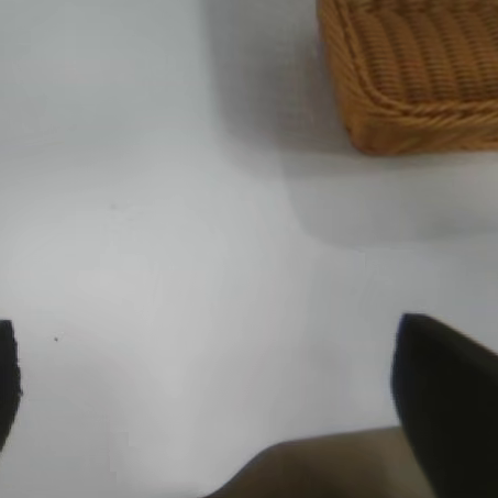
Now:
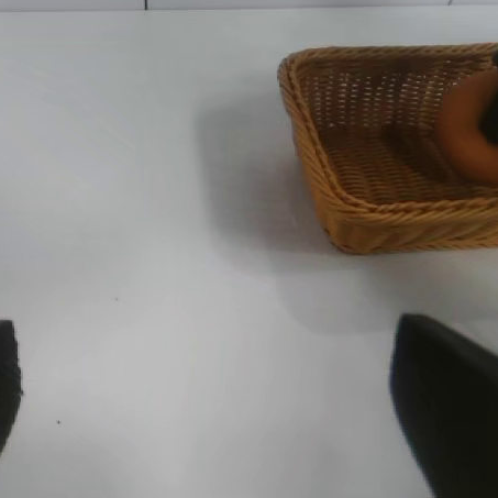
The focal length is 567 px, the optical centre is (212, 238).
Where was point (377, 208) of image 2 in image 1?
[412, 110]
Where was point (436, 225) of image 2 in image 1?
[477, 130]
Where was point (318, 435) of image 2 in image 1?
[325, 354]
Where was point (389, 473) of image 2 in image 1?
hidden
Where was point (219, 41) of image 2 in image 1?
out of view
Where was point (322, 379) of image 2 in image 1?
[333, 295]
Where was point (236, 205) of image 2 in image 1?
[246, 93]
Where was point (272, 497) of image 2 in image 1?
[274, 416]
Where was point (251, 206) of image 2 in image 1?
[263, 95]
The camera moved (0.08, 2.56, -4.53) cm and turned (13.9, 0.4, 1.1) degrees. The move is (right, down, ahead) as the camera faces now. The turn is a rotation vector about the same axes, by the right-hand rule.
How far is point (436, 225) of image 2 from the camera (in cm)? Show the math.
In image 1: (477, 130)
Lens distortion: small
Corrected for the turn = (477, 130) rotated by (-13.9, -0.4, -1.1) degrees = (467, 264)
Shift in y = 264 - 225 = 39 px
Pixels from centre = 264 - 238 = 26 px
Depth = (focal length × move down - pixels from centre × move ahead) / shift = (567 × 2.56 - 26 × (-4.53)) / 39 = (1451.52 - (-117.78)) / 39 = 1569.3 / 39 = 40.2 cm
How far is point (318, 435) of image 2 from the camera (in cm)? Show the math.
In image 1: (325, 354)
Lens distortion: small
Corrected for the turn = (325, 354) rotated by (-13.9, -0.4, -1.1) degrees = (334, 505)
Shift in y = 505 - 435 = 70 px
Pixels from centre = 505 - 238 = 267 px
Depth = (focal length × move down - pixels from centre × move ahead) / shift = (567 × 2.56 - 267 × (-4.53)) / 70 = (1451.52 - (-1209.51)) / 70 = 2661.03 / 70 = 38.0 cm
